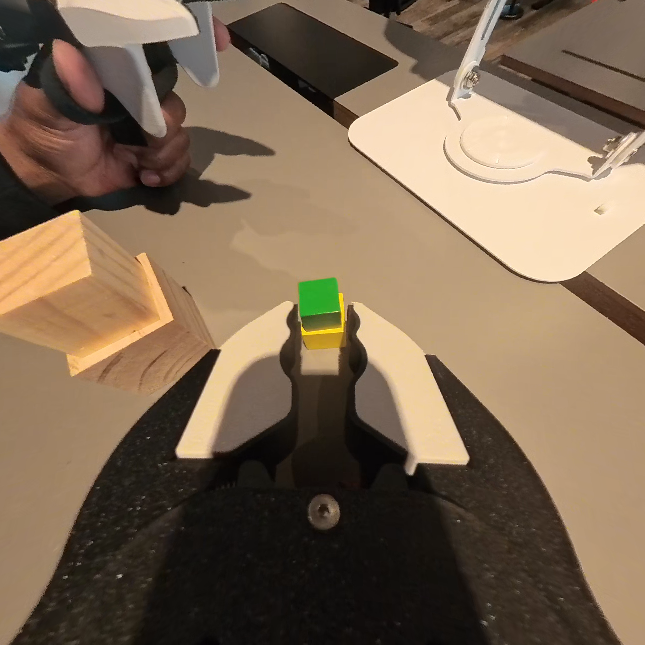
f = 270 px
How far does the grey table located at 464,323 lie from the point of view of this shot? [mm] 170 millimetres
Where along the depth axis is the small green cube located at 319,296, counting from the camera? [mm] 134 millimetres
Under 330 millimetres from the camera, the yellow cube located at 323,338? yep
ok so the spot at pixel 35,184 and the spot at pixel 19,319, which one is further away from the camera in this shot the spot at pixel 35,184
